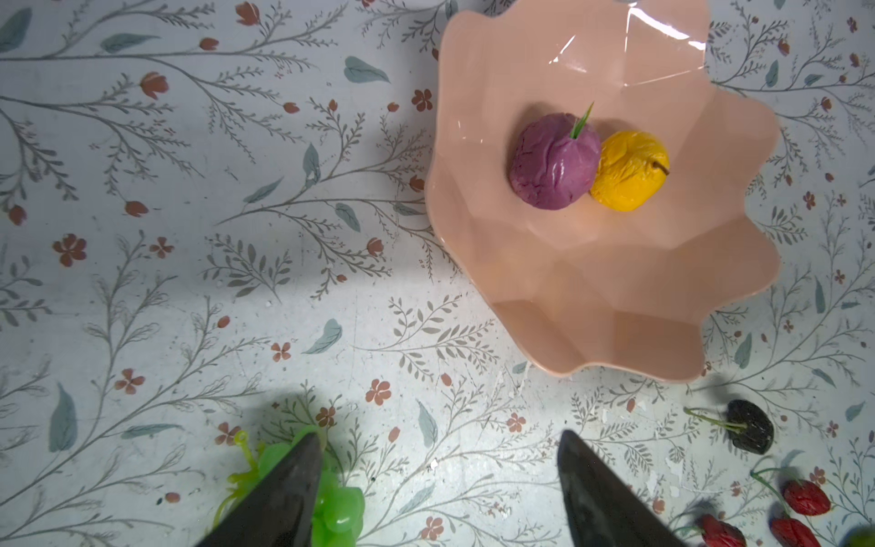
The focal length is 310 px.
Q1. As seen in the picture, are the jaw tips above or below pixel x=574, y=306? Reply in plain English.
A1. In the picture, the jaw tips are below pixel x=574, y=306.

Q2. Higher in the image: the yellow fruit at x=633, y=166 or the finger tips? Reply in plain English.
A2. The yellow fruit at x=633, y=166 is higher in the image.

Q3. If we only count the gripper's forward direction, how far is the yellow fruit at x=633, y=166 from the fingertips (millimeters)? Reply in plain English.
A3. Counting only the direction the gripper points, the yellow fruit at x=633, y=166 is ahead of the jaw tips by 152 millimeters.

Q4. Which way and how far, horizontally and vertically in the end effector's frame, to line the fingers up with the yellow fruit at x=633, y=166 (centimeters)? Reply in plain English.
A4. To line the gripper up with the yellow fruit at x=633, y=166 in its own frame, it should move 13.4 centimeters right and 5.5 centimeters up.

